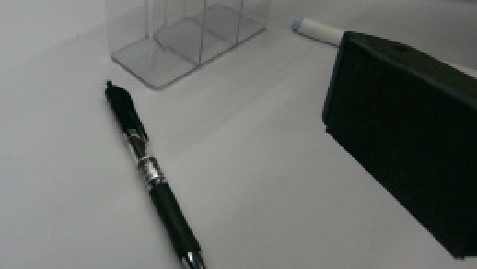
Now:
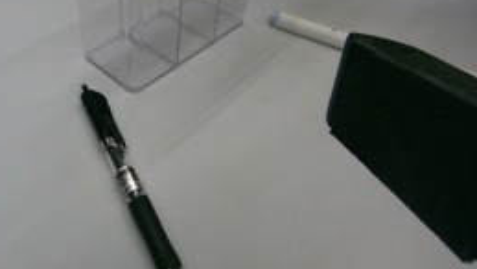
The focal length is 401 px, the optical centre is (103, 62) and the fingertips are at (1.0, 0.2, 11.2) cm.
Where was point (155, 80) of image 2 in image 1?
[178, 79]
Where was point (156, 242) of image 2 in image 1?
[176, 227]
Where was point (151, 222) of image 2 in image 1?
[172, 207]
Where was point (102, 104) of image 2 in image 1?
[125, 99]
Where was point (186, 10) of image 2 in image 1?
[210, 15]
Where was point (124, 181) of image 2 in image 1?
[145, 170]
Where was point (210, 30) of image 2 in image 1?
[233, 35]
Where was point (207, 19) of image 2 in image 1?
[230, 24]
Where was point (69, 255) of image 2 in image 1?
[90, 236]
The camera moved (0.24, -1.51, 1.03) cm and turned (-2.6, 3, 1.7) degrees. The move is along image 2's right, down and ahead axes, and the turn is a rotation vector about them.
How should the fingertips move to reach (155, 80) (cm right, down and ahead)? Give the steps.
Match in image 1: (178, 79)
Lens distortion: small
With the camera's turn undone = (178, 79) rotated by (2.6, -3, -1.7) degrees = (157, 59)
Shift in y = 59 - 80 = -21 px
Pixels from centre = 59 - 62 = -3 px
Depth = (focal length · move down - pixels from centre · move ahead) / shift = (401 · (-1.51) - (-3) · 1.03) / (-21) = (-605.51 - (-3.09)) / (-21) = -602.42 / (-21) = 28.7 cm
Right of the camera = (x - centre x) · depth / focal length = (155 - 103) · 28.7 / 401 = 3.7 cm
Down from the camera = (y - centre y) · depth / focal length = (80 - 62) · 28.7 / 401 = 1.3 cm
Offset = (right, down, depth) - fingertips = (3.7, 1.3, 28.7) - (1.0, 0.2, 11.2) = (2.7, 1.1, 17.5) cm
Between the fingers? no
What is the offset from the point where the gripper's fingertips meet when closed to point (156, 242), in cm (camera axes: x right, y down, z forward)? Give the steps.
Match in image 1: (176, 227)
Lens distortion: small
With the camera's turn undone = (176, 227) rotated by (2.6, -3, -1.7) degrees = (158, 203)
Shift in y = 203 - 242 = -39 px
Pixels from centre = 203 - 62 = 141 px
Depth = (focal length · move down - pixels from centre · move ahead) / shift = (401 · (-1.51) - 141 · 1.03) / (-39) = (-605.51 - 145.23) / (-39) = -750.74 / (-39) = 19.2 cm
Right of the camera = (x - centre x) · depth / focal length = (156 - 103) · 19.2 / 401 = 2.5 cm
Down from the camera = (y - centre y) · depth / focal length = (242 - 62) · 19.2 / 401 = 8.6 cm
Offset = (right, down, depth) - fingertips = (2.5, 8.6, 19.2) - (1.0, 0.2, 11.2) = (1.5, 8.4, 8.0) cm
Between the fingers? no
